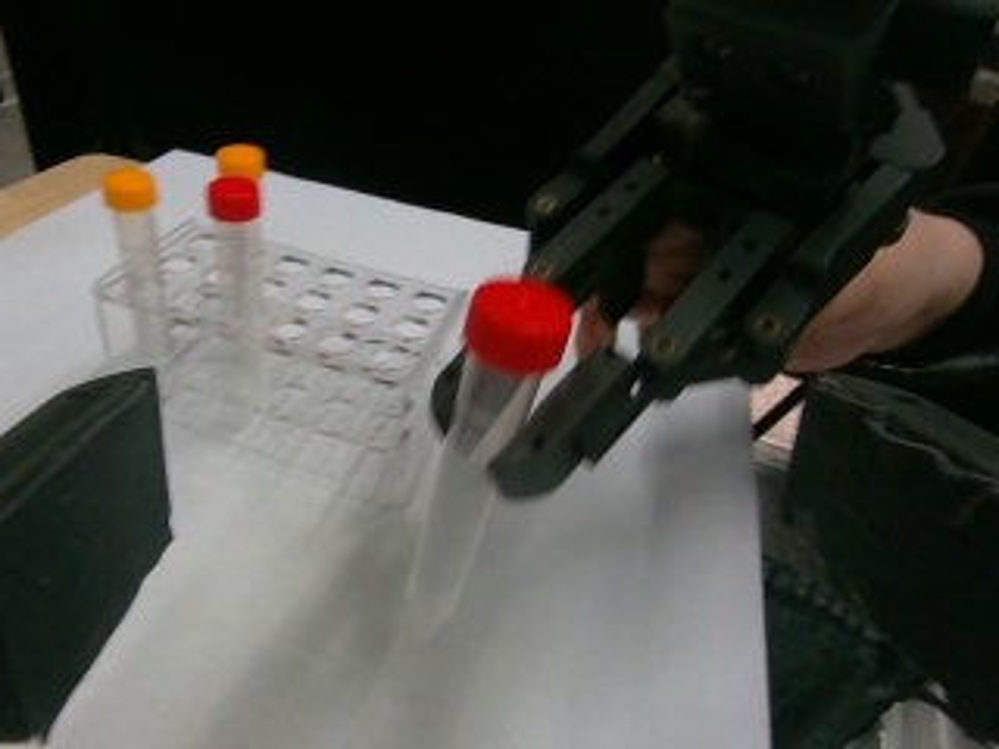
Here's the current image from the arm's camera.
Operator: If the camera focused exactly on the red cap at (519, 313), would the orange cap at (129, 182) be blurred because it lies behind the focus or in front of the focus?
Robot: Behind the focus
Operator: Would the lens need a shorter focus distance for the orange cap at (129, 182) than for the red cap at (519, 313)?
Robot: No
Operator: Would moving the orange cap at (129, 182) rightward in the camera view bring it horizontally closer to the red cap at (519, 313)?
Robot: Yes
Operator: Is it wrong to say that the orange cap at (129, 182) sits right of the red cap at (519, 313) from the camera's point of view?
Robot: Yes
Operator: Sweeping your gaze up the frame from its lower edge, which would you notice first, the orange cap at (129, 182) or the red cap at (519, 313)?
Robot: The red cap
